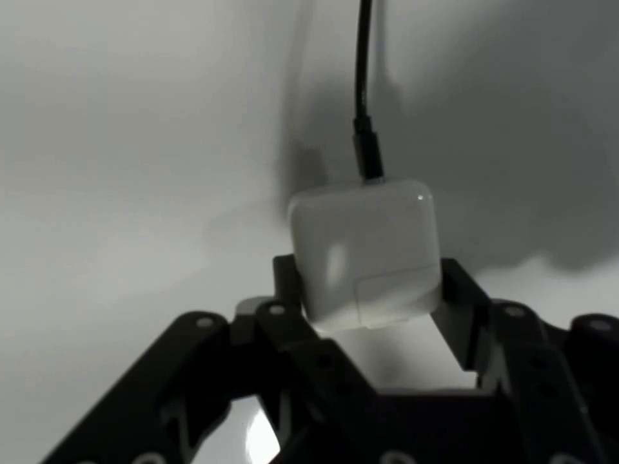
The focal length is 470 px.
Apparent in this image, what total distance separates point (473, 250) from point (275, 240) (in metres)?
0.074

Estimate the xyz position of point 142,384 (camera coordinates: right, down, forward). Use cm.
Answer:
(-3.3, 3.1, 9.3)

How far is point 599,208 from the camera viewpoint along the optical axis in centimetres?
16.6

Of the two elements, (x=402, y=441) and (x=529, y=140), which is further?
(x=529, y=140)

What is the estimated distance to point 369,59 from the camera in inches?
6.80

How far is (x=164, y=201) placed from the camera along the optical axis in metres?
0.191

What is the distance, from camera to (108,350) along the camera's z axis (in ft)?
0.667

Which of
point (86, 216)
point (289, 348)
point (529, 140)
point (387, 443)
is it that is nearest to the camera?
point (387, 443)

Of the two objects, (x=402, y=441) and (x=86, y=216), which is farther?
(x=86, y=216)

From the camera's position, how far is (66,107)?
193mm

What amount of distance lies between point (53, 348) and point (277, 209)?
12.2cm

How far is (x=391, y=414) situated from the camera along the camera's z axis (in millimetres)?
79

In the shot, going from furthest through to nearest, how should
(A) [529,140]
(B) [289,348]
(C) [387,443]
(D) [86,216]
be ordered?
(D) [86,216] → (A) [529,140] → (B) [289,348] → (C) [387,443]

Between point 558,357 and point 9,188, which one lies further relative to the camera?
point 9,188

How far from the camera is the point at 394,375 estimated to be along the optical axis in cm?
18.6

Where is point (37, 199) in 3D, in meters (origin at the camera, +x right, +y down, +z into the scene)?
(-0.118, -0.014, 0.200)

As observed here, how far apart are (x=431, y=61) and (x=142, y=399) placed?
0.143m

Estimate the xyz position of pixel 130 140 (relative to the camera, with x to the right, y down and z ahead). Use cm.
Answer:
(-7.3, -3.8, 19.0)

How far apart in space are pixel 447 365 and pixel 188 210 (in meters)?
0.118

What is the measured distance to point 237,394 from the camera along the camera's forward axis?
119 mm

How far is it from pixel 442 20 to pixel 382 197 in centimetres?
7.0

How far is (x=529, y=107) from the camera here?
0.166 meters
